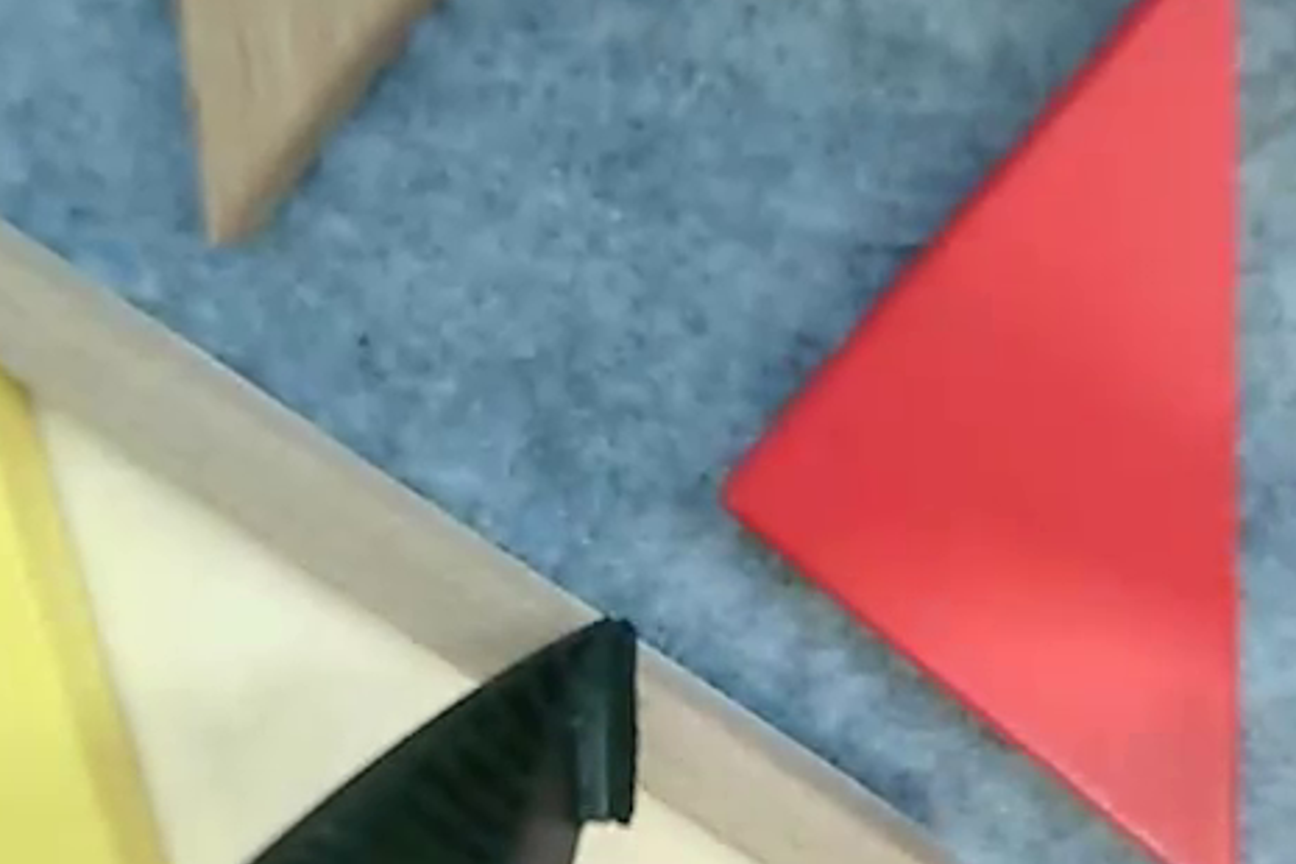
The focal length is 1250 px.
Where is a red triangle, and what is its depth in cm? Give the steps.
Location: (1074, 452)
Edge pixels: (775, 419), (1235, 418)
Size in pixels = √((1235 - 775)² + (419 - 418)²) = 460 px
Physical size ≈ 4.4 cm
Depth = focal length · physical size / size in pixels = 1250 · 4.4 / 460 = 12.0 cm
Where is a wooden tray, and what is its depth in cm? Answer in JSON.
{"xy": [296, 489], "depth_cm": 12.2}
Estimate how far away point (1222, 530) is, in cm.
12.2
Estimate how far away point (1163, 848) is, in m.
0.127
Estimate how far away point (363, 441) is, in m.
0.131
